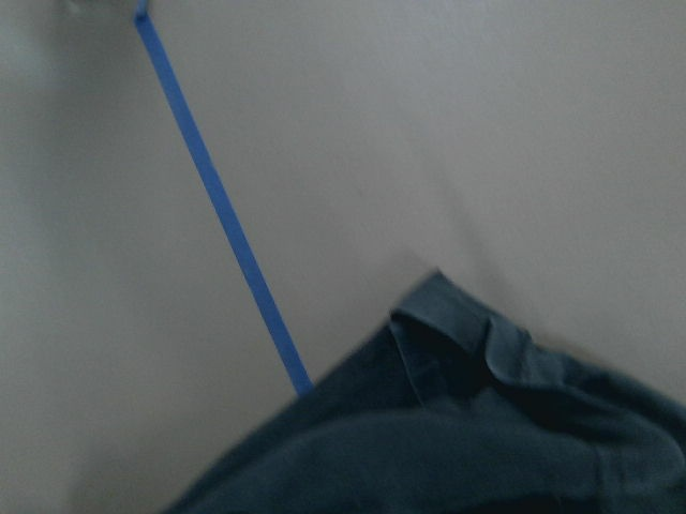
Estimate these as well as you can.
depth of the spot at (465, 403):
24 cm
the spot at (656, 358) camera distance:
24 cm
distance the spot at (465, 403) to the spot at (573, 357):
6 cm
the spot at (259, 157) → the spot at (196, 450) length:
16 cm
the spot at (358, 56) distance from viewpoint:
27 cm
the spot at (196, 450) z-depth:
27 cm
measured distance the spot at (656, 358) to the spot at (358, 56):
21 cm
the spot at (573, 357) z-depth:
24 cm
